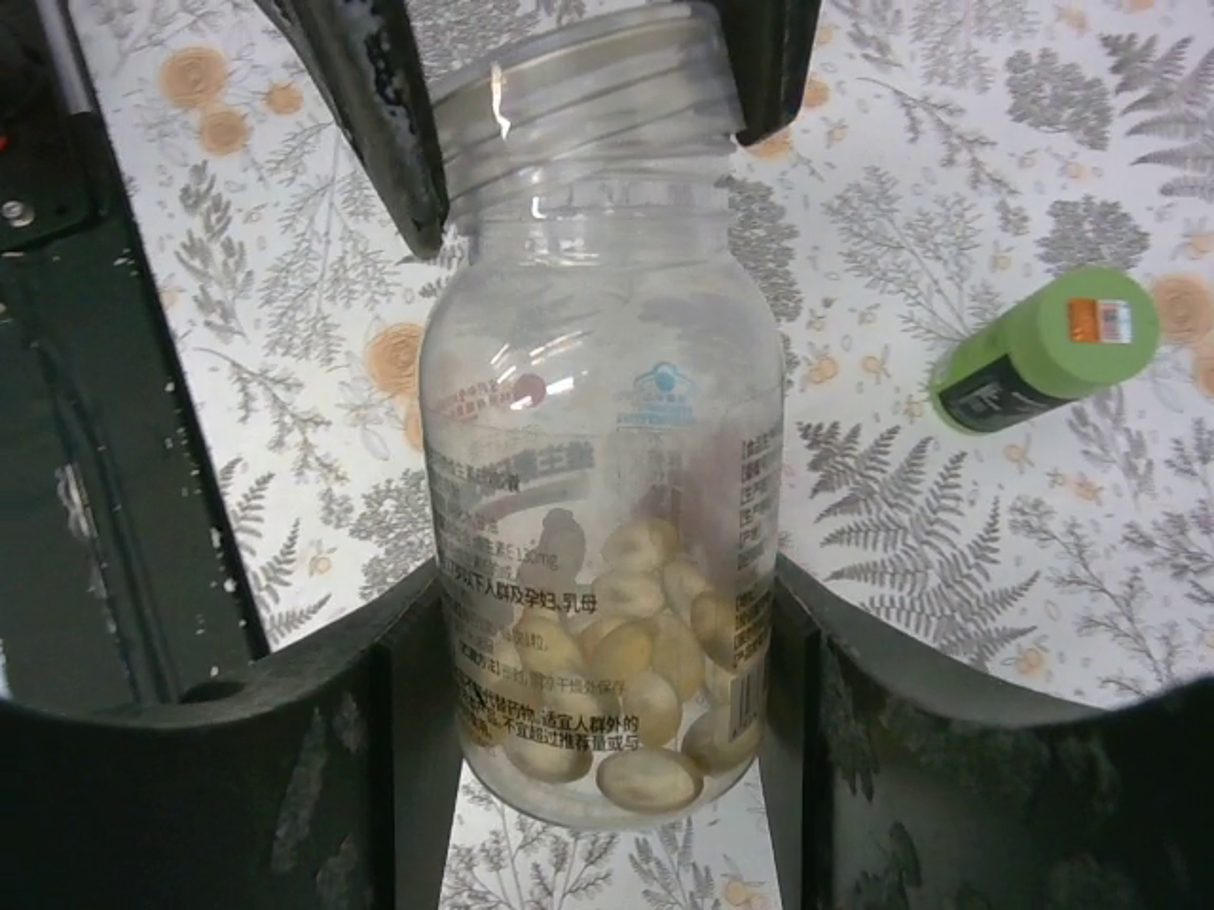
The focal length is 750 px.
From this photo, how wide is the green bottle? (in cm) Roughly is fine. 5 cm.
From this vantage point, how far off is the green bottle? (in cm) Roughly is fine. 29 cm.
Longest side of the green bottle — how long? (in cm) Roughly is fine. 11 cm.
